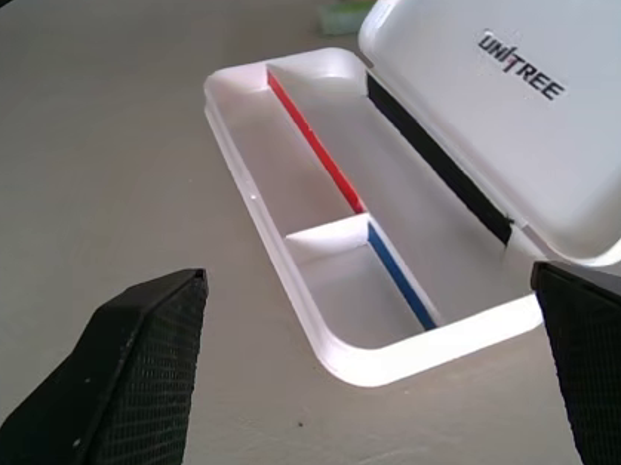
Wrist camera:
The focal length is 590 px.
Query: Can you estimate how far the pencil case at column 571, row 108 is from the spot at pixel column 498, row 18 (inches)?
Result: 2.4
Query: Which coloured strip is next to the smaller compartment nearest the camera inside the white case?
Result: The blue strip is next to the smaller compartment.
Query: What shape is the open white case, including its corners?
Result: Rectangular with rounded corners
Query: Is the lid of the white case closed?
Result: No, it's open
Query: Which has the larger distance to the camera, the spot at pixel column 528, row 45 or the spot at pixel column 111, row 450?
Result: spot at pixel column 528, row 45
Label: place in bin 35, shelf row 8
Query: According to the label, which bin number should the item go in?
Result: Bin 35
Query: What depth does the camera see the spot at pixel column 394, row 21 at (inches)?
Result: 12.1
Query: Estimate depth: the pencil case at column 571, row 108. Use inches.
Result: 8.5
